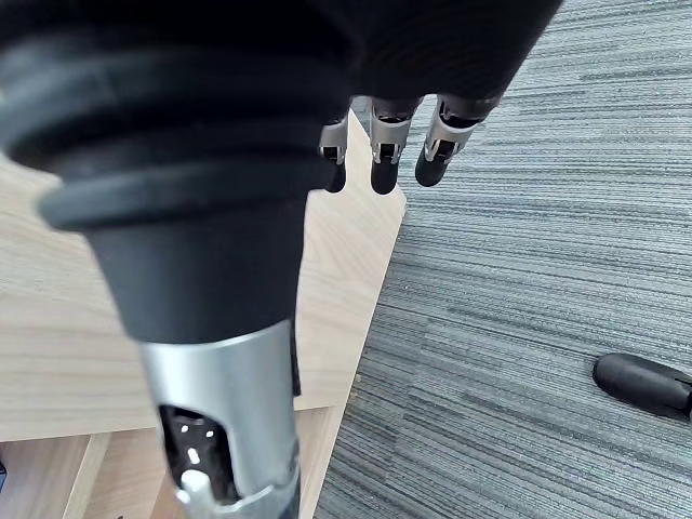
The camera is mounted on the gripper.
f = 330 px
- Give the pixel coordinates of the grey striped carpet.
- (519,282)
